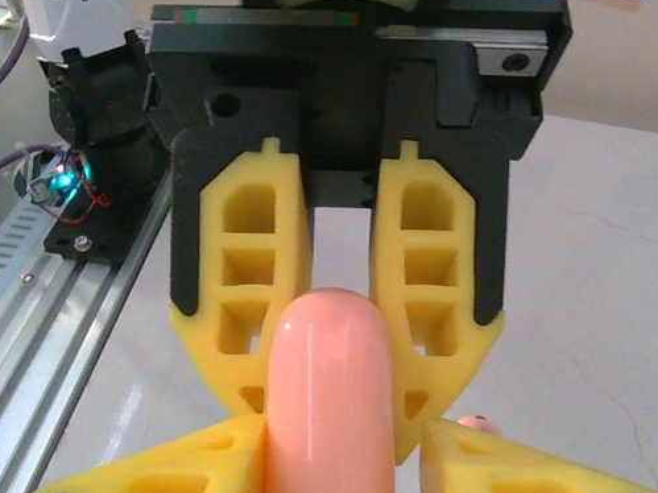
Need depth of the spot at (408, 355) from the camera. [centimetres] 10.1
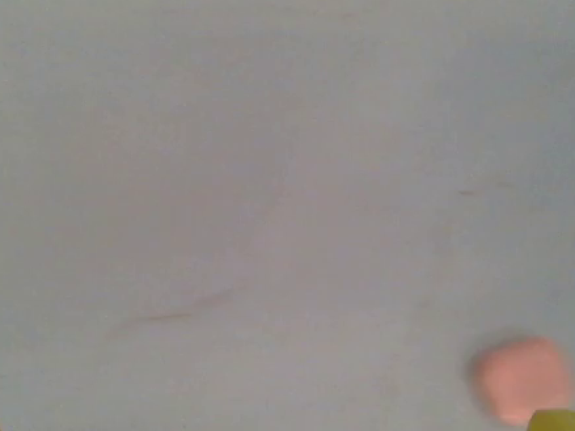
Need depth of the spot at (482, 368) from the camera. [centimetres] 32.1
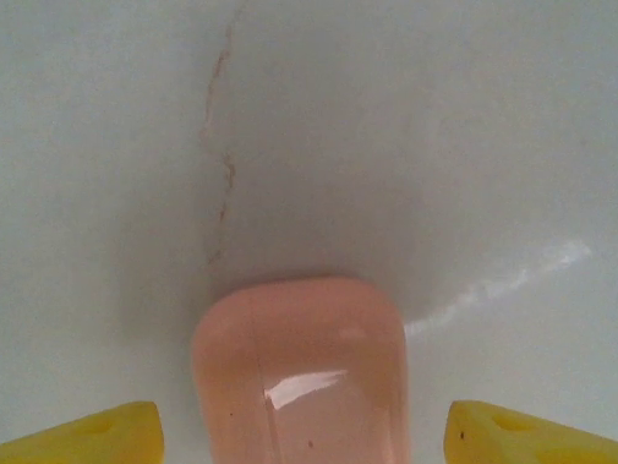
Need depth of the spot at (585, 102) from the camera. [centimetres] 10.0
